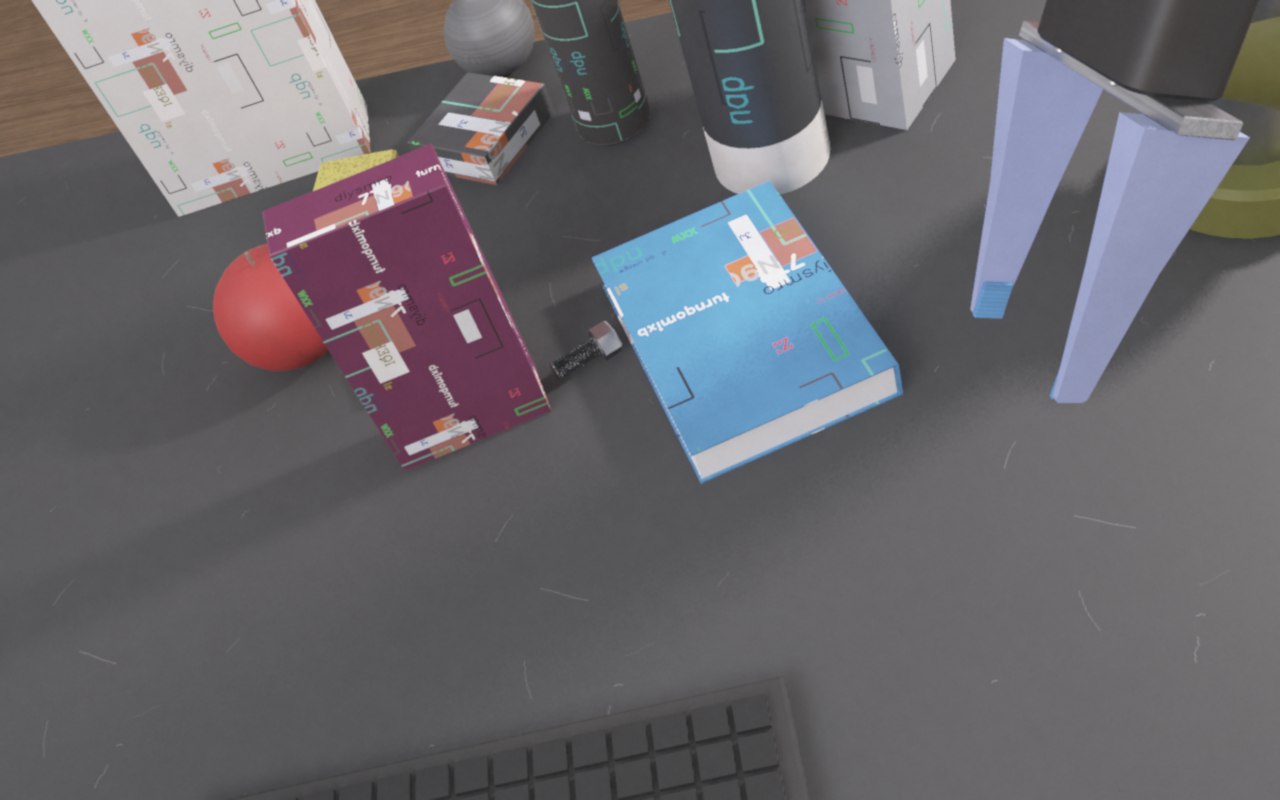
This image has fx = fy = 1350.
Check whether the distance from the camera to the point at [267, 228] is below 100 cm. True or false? True
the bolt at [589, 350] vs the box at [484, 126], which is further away box
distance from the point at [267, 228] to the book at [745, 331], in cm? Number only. 26.0
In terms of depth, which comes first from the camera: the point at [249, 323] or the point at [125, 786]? point at [125, 786]
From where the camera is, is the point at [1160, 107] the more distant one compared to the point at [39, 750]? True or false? False
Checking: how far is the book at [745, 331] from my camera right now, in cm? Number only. 74.7
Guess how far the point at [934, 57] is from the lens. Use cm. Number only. 86.1
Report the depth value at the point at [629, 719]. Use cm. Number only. 62.3
